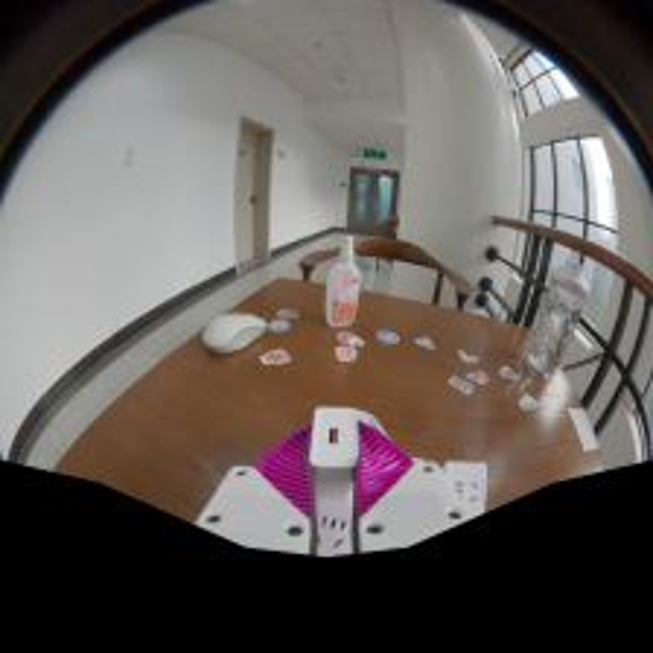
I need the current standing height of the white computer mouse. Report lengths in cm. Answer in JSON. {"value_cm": 3.8}
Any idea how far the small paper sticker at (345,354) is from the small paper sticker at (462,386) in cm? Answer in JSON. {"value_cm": 17.3}
